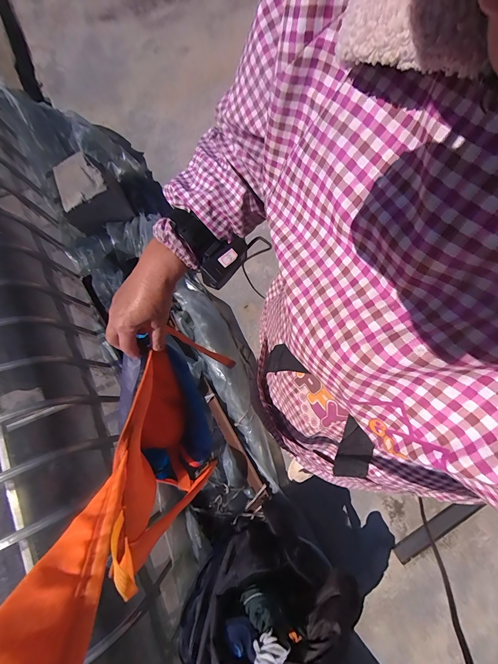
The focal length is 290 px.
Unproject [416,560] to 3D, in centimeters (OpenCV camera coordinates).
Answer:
(63.7, 87.1, 110.4)

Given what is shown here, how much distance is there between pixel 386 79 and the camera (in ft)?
0.471

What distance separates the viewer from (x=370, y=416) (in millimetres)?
182

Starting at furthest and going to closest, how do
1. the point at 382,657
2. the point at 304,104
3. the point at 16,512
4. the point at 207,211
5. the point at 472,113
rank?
the point at 382,657
the point at 16,512
the point at 207,211
the point at 304,104
the point at 472,113

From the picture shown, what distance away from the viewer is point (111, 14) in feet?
5.867

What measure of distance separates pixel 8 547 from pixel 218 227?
88.9 centimetres

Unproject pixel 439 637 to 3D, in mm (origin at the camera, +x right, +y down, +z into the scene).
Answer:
(693, 1112, 1055)

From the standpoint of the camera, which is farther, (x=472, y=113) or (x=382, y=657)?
(x=382, y=657)

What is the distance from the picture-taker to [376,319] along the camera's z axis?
0.157m

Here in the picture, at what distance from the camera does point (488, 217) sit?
105 mm

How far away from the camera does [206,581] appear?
80.4cm

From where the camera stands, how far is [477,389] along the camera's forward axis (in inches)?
5.25

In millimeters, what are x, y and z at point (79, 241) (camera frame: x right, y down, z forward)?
(-759, -405, 1295)

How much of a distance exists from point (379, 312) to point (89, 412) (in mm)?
1025

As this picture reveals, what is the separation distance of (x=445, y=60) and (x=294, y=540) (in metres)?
1.098

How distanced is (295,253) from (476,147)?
0.113 m

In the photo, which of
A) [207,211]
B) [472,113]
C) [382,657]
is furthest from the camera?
[382,657]

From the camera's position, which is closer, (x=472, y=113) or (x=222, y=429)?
(x=472, y=113)

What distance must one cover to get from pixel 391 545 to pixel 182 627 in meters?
0.804

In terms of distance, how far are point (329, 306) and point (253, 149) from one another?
21.6cm

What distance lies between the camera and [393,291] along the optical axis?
15.5cm

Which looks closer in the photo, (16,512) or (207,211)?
(207,211)

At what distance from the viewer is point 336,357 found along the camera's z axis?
170 mm
